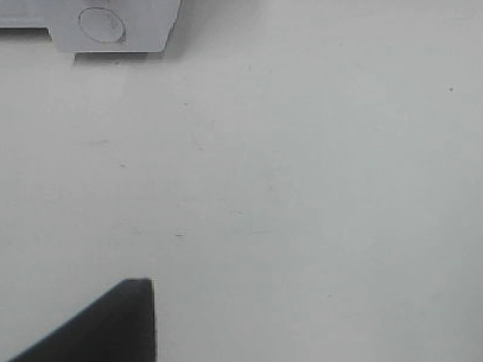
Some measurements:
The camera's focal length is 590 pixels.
The real width of the round button located at 100,23 is roughly four centimetres.
